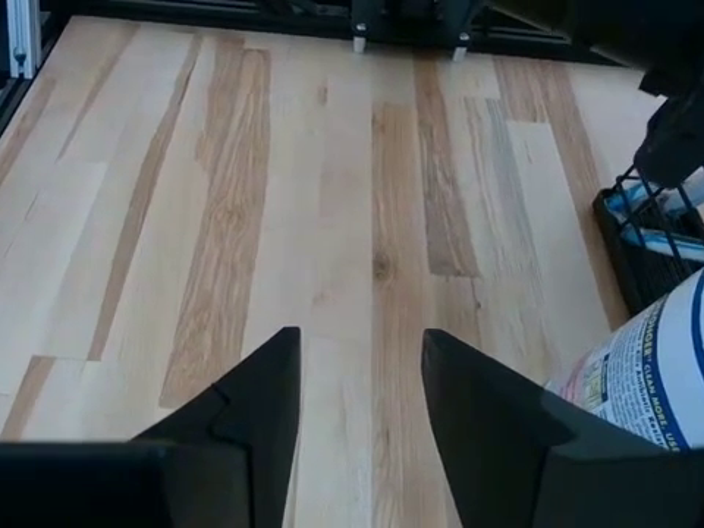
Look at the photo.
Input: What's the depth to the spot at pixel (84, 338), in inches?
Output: about 11.9 inches
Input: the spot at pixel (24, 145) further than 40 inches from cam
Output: no
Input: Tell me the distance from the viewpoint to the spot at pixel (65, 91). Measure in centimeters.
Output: about 42.1 centimeters
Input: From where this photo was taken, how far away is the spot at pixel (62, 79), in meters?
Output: about 0.428 meters
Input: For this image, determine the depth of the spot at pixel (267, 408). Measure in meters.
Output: about 0.068 meters
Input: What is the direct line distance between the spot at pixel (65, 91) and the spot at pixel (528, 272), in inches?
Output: about 17.2 inches
